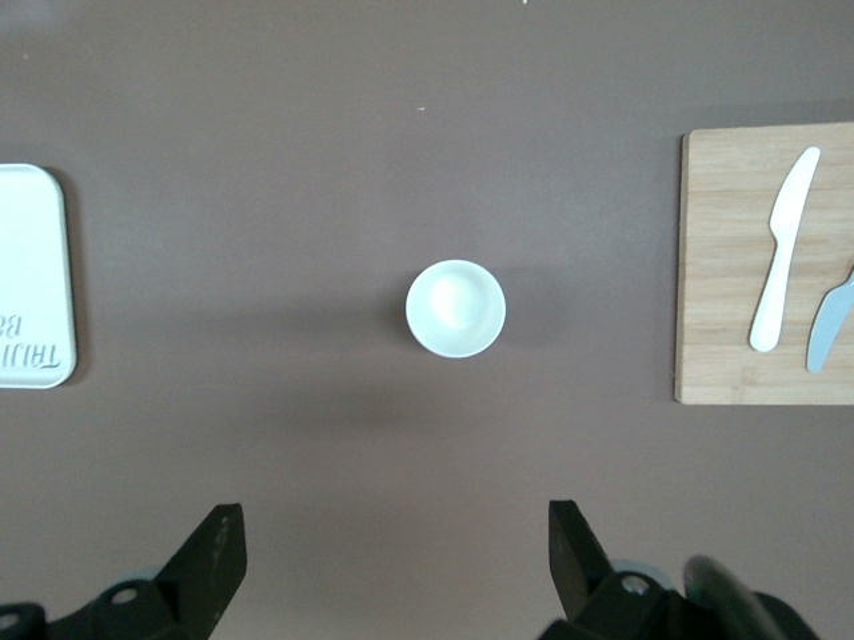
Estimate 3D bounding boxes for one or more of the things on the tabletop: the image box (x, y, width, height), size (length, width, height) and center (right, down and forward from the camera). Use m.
1. small white bowl: [406, 260, 100, 99]; [0.077, 0.076, 0.067]; [0.025, -0.012, 0.445] m

